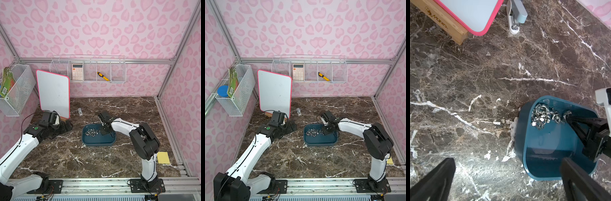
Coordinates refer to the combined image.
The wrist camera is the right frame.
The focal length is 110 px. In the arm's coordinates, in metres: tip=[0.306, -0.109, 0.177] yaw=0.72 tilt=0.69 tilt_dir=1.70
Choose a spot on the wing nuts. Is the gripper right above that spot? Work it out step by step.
Wing nuts: pixel (540, 116)
Spot straight below the gripper: (475, 132)
Gap right in the image ≈ 0.164 m
Gap up in the image ≈ 0.028 m
Image right, in the arm's axes = (cos(yaw), sin(yaw)) = (cos(0.72), sin(0.72)) = (0.752, 0.659)
Image up, in the arm's axes = (-sin(yaw), cos(yaw)) = (-0.659, 0.752)
Move = gap right * image right + gap up * image up = 0.164 * (0.752, 0.659) + 0.028 * (-0.659, 0.752) = (0.105, 0.129) m
New position = tip + move = (0.306, -0.109) + (0.105, 0.129) = (0.411, 0.020) m
Length of the move = sqrt(0.105^2 + 0.129^2) = 0.166 m
Lined up (within 0.02 m)? 0.166 >= 0.02, so no
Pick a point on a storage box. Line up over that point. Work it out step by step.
Storage box: pixel (520, 139)
Spot straight below the gripper: (475, 132)
Gap right in the image ≈ 0.084 m
Gap up in the image ≈ -0.014 m
Image right, in the arm's axes = (cos(yaw), sin(yaw)) = (cos(0.72), sin(0.72)) = (0.752, 0.659)
Image up, in the arm's axes = (-sin(yaw), cos(yaw)) = (-0.659, 0.752)
Move = gap right * image right + gap up * image up = 0.084 * (0.752, 0.659) + (-0.014) * (-0.659, 0.752) = (0.072, 0.045) m
New position = tip + move = (0.306, -0.109) + (0.072, 0.045) = (0.378, -0.064) m
Length of the move = sqrt(0.072^2 + 0.045^2) = 0.085 m
Lined up to begin with (within 0.02 m)? 0.085 >= 0.02, so no
